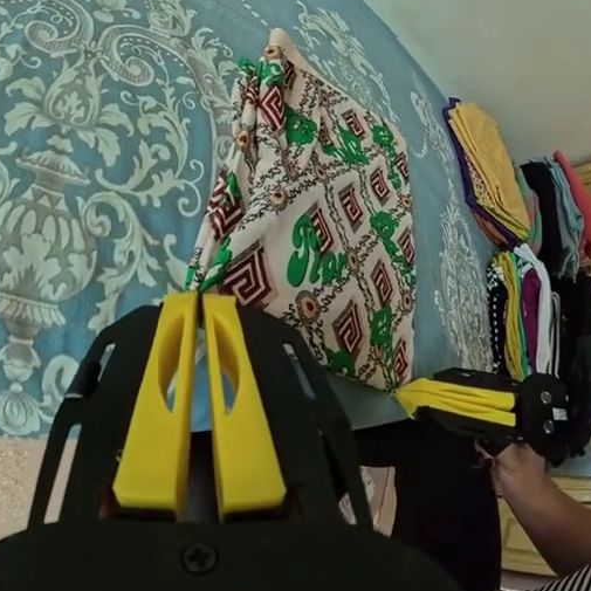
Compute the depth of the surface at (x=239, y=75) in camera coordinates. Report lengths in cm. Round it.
It's 37 cm away.

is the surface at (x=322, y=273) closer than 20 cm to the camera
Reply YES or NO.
NO

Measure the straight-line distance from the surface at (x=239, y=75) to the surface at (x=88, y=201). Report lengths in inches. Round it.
Straight line: 11 in.

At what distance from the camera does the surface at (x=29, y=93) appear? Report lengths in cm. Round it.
Maybe 19 cm.

